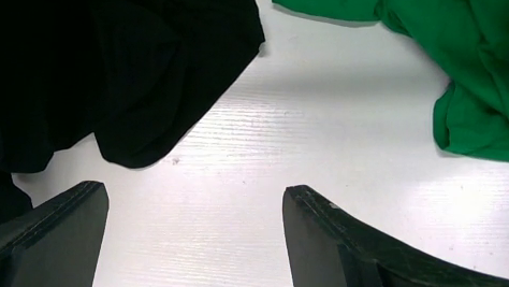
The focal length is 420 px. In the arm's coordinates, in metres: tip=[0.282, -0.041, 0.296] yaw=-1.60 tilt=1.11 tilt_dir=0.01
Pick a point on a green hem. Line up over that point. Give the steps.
Green hem: pixel (448, 9)
Where the gripper would land: (228, 223)
Offset right in the image ~ 0.220 m
Offset up in the image ~ 0.203 m
Image right, in the arm's axes = (cos(yaw), sin(yaw)) = (cos(-1.60), sin(-1.60)) = (-0.029, -1.000)
Image up, in the arm's axes = (-sin(yaw), cos(yaw)) = (1.000, -0.029)
Move = offset right * image right + offset up * image up = 0.220 * (-0.029, -1.000) + 0.203 * (1.000, -0.029) = (0.197, -0.226) m
Goal = tip + move = (0.282, -0.041) + (0.197, -0.226) = (0.479, -0.267) m
Length of the move = sqrt(0.197**2 + (-0.226)**2) = 0.300 m
Lined up to begin with (within 0.02 m)? 0.300 >= 0.02, so no
